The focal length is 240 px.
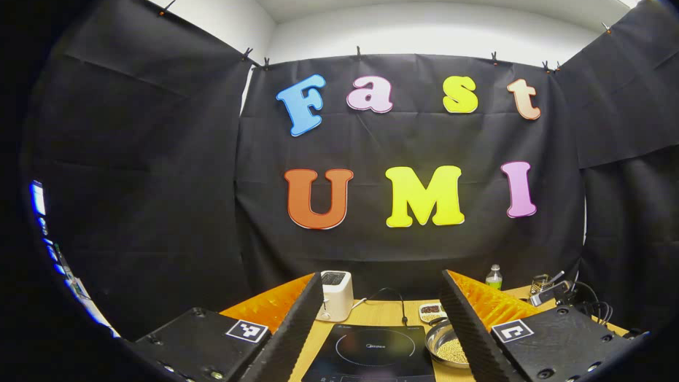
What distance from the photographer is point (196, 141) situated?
2.811 ft

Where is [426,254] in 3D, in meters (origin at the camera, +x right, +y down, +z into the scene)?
(0.357, 0.317, 0.911)

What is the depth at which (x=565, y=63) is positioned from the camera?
0.680 metres

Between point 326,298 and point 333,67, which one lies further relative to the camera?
point 333,67

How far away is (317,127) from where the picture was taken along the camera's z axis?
105.5cm

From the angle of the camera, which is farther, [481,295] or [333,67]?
[333,67]

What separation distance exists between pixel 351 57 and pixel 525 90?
1.000 meters

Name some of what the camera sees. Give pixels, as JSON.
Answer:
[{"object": "pot", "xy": [449, 342]}]

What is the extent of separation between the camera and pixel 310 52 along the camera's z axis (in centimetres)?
138.9

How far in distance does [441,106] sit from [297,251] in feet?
3.345

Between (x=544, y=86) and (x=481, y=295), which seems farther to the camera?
(x=544, y=86)

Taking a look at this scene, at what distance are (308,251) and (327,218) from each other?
191 mm

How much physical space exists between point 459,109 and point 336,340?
116.6 cm

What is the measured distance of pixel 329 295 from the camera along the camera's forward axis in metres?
0.648

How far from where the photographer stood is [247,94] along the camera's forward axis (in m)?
1.122

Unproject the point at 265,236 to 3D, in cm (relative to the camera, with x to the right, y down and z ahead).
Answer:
(-35.4, 24.1, 103.9)

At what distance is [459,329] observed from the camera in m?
0.091

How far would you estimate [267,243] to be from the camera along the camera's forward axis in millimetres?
1037
